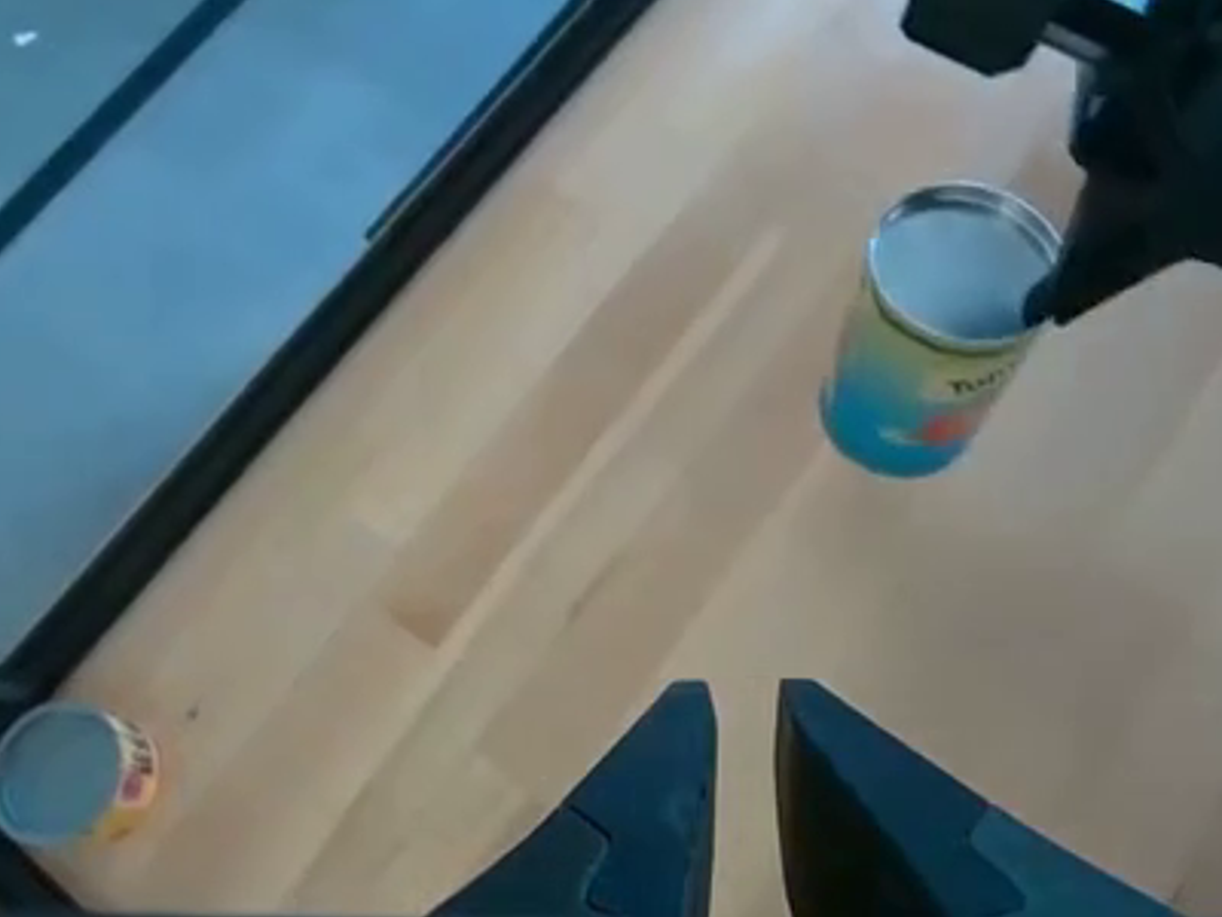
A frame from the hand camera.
Give me the width of the can at (936,334), please. Report lengths in centimeters. 5.8 cm
Figure out the length of the can at (936,334). Report lengths in centimeters. 11.2 cm
